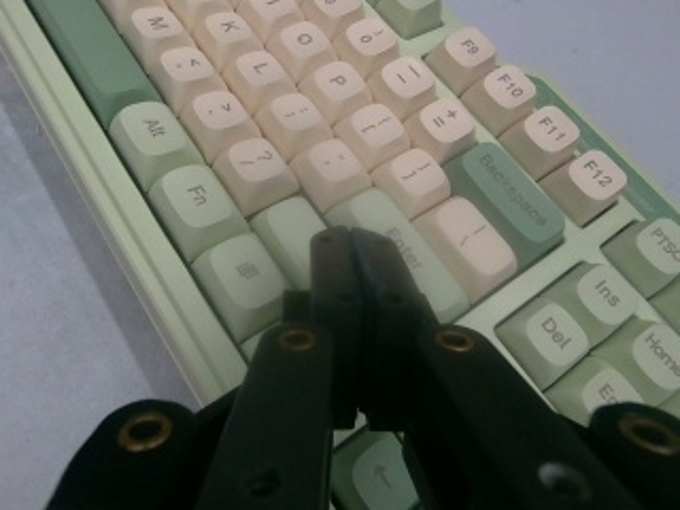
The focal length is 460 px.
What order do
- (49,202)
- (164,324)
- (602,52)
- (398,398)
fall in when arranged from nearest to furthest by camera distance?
(398,398), (164,324), (49,202), (602,52)

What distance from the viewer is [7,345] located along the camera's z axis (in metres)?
0.110

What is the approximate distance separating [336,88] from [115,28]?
7.0 centimetres

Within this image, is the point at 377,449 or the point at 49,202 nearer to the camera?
the point at 377,449

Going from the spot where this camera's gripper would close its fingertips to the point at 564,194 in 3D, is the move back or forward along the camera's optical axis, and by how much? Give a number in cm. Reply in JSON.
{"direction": "forward", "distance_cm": 2.6}

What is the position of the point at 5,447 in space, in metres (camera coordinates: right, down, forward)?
(-0.077, 0.044, 0.101)

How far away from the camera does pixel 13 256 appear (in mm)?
120

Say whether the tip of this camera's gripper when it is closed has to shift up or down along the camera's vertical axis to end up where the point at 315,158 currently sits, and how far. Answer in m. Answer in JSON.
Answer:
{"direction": "up", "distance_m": 0.033}

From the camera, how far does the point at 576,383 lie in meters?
0.115

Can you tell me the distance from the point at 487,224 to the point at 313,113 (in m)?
0.057

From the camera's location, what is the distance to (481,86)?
14.7 cm

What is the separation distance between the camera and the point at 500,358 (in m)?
0.068

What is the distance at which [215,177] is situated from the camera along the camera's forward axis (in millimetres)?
116

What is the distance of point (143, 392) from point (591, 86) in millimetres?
238

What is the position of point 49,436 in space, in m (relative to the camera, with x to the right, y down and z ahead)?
(-0.068, 0.043, 0.104)

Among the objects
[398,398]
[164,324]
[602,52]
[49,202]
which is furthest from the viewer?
[602,52]

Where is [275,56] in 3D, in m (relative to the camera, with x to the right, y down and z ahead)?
(-0.020, -0.063, 0.144)

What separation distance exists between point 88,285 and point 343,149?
79mm

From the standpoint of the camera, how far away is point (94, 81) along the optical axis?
120 mm

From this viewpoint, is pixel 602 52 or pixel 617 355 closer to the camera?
pixel 617 355

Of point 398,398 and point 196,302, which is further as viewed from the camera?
point 196,302

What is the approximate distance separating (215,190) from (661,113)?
229mm

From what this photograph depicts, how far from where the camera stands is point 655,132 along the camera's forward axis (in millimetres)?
226

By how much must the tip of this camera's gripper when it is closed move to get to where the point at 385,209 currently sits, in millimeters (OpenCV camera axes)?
(10, -18, 10)

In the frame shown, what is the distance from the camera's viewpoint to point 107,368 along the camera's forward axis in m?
0.114

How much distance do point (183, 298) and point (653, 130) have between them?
0.230 m

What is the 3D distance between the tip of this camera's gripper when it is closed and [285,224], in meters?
0.021
